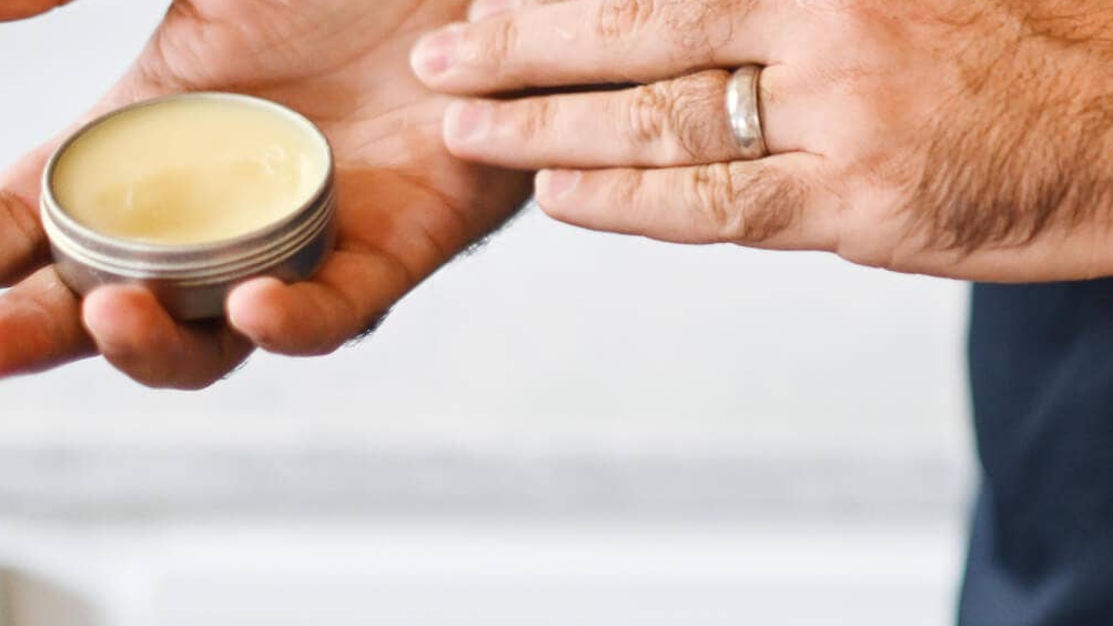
Operator: Determine whether the spot at (677, 507) is positioned farther from the camera than the metal tin near (200, 260).
Robot: yep
Operator: Quick one: depth of the silver wedding ring near (745, 112) in meters? No need to be exact.
Robot: 0.55
Operator: Along the viewing direction, how far away is the spot at (620, 527) in meters? No need to be exact.
Robot: 0.69
